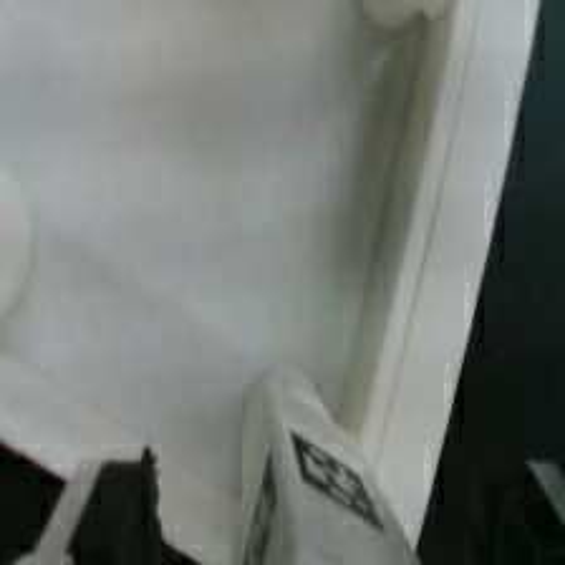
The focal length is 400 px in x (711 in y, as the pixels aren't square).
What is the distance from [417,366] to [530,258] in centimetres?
7.2

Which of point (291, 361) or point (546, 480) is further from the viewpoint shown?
point (291, 361)

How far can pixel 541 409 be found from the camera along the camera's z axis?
172mm

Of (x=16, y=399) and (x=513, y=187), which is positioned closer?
(x=16, y=399)

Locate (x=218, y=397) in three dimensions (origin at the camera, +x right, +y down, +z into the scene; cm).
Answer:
(-2.6, 2.5, 15.0)

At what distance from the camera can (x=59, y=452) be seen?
0.119m

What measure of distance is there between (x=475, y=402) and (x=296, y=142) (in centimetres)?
9.6

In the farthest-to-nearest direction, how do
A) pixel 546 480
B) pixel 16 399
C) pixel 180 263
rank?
pixel 180 263 > pixel 16 399 > pixel 546 480

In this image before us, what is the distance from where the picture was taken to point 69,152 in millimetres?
139

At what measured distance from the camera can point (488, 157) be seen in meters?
0.132

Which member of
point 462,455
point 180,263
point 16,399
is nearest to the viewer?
point 16,399

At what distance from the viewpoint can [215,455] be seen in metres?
0.151

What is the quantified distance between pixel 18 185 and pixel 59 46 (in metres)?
0.030

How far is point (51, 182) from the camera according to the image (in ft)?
0.456

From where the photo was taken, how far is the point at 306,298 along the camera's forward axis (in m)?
0.153

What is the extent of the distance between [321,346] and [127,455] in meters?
0.074

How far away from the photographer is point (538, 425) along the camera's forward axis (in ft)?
0.565

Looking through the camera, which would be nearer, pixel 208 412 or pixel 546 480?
pixel 546 480

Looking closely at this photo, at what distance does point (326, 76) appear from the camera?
15.0 centimetres

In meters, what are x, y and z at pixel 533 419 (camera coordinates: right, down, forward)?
(0.106, 0.034, 0.172)

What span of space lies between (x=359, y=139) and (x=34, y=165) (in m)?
0.116

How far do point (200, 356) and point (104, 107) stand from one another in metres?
0.060

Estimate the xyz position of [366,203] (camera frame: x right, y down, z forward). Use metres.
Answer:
(0.031, -0.016, 0.154)
